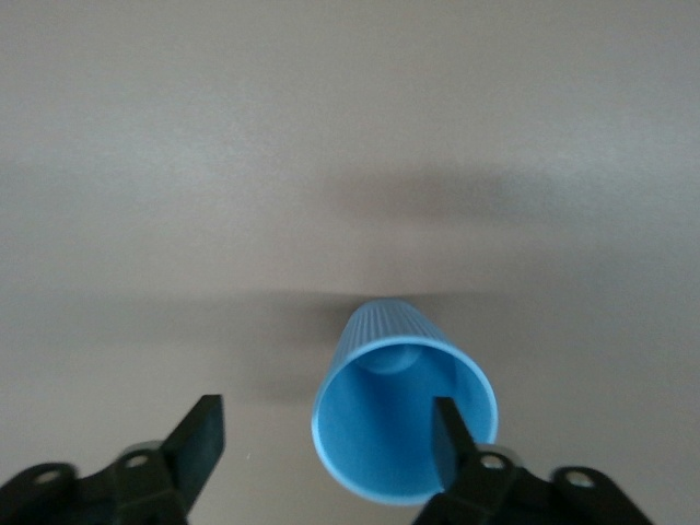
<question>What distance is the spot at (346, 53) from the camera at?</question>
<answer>~0.245 m</answer>
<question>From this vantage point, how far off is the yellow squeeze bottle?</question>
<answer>I don't see any yellow squeeze bottle in this image.</answer>
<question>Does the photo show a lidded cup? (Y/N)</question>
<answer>N</answer>
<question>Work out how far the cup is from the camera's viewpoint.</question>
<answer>~0.233 m</answer>
